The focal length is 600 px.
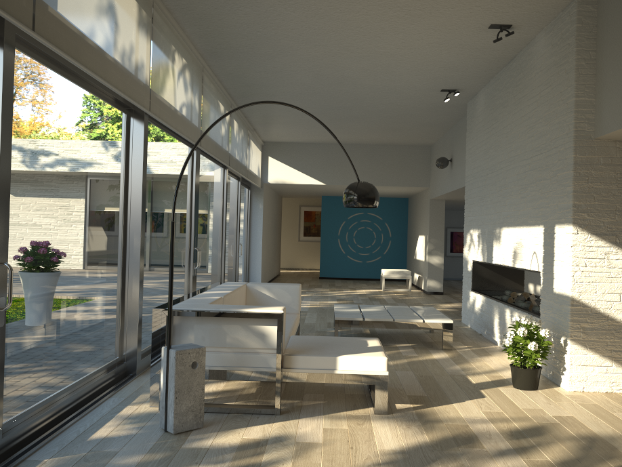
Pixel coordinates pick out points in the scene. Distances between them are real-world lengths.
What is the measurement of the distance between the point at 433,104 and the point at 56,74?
5996mm

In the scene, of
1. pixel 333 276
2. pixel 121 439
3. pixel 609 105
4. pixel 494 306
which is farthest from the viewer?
pixel 333 276

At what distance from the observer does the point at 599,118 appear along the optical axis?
4521 millimetres

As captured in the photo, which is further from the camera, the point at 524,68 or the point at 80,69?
the point at 524,68

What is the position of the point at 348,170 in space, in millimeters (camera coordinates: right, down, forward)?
(777, -1300, 12369)

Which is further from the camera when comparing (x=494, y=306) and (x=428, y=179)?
(x=428, y=179)

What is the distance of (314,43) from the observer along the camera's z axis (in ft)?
19.5

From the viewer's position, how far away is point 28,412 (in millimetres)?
3306

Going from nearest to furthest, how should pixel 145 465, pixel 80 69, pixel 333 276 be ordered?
pixel 145 465 < pixel 80 69 < pixel 333 276

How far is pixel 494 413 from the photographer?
3.97m

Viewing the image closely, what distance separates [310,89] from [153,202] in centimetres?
338

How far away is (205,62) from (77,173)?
328 cm

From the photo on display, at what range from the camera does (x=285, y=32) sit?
566 centimetres

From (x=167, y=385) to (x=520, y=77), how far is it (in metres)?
4.56

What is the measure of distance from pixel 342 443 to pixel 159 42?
3.54 meters

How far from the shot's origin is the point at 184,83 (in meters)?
5.89

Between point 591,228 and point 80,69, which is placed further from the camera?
point 591,228

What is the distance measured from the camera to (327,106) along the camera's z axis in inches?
347

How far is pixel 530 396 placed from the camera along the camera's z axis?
14.6 feet

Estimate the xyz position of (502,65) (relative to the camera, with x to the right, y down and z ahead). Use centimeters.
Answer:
(208, -183, 648)

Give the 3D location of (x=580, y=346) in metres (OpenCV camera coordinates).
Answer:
(2.07, 0.87, 4.60)

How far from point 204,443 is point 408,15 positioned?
3790 millimetres

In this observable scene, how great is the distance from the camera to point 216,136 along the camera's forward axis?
757 centimetres
